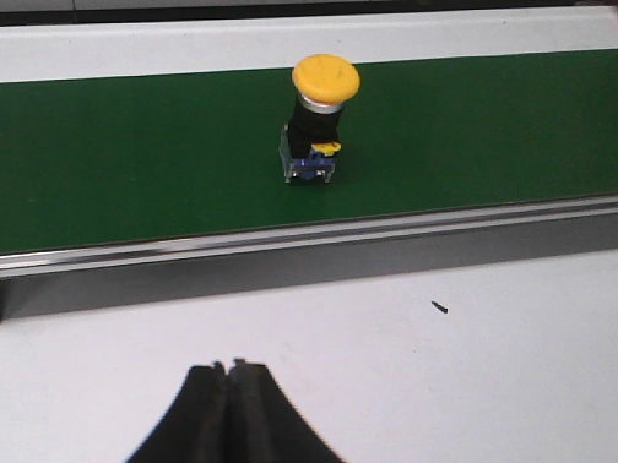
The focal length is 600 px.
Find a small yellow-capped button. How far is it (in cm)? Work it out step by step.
Pixel: (325, 79)
Opposite edges: (292, 79), (359, 79)
Size in pixels = 359 - 292 = 67 px
True size ≈ 3.8 cm
Depth = focal length * true size / size in pixels = 600 * 3.8 / 67 = 34.0 cm
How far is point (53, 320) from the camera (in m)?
0.40
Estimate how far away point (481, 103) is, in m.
0.45
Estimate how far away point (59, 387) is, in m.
0.37
